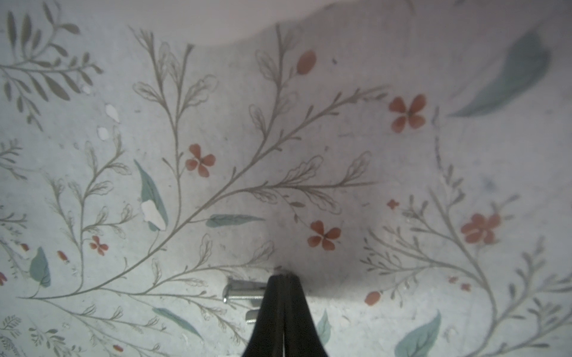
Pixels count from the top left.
(1) Distance, please: fingertips to the small screw located at column 245, row 294. (in millimeters) Tell me briefly.
Solution: It measures 25 mm.
